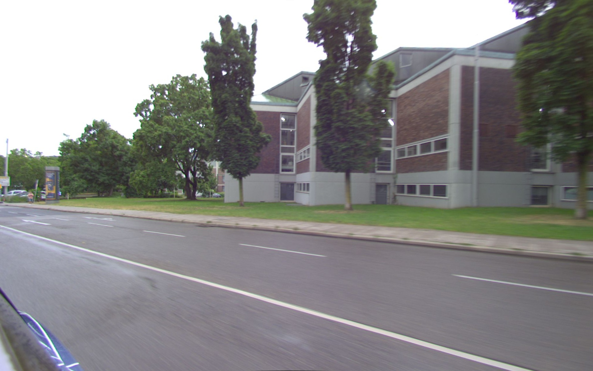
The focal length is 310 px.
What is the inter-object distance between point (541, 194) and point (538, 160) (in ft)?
7.18

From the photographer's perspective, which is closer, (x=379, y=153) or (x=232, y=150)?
(x=379, y=153)

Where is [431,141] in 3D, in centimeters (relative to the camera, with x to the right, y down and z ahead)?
(932, -282, 2060)

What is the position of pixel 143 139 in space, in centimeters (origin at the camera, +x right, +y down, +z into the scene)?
(-1696, -497, 3529)

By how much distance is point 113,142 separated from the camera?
5214cm

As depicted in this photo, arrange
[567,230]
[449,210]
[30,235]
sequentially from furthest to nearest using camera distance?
[449,210] → [30,235] → [567,230]

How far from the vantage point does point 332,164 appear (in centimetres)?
1806

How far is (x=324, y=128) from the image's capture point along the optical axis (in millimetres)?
18085

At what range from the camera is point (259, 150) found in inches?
990

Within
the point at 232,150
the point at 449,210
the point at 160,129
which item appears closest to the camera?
the point at 449,210

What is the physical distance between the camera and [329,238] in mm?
11129

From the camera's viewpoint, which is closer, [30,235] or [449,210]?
[30,235]

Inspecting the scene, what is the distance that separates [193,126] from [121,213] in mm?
13357

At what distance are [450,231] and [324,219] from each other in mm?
5717

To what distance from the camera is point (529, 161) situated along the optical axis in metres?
19.0

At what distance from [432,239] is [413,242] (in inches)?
32.3

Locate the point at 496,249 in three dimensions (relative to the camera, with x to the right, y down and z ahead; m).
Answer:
(5.39, 1.66, 8.12)

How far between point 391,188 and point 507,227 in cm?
1410

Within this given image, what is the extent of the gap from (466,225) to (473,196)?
7.77m

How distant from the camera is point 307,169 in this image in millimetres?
25675

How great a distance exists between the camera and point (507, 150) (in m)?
18.8

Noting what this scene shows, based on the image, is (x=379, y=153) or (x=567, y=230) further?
(x=379, y=153)

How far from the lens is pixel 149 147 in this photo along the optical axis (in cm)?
3956
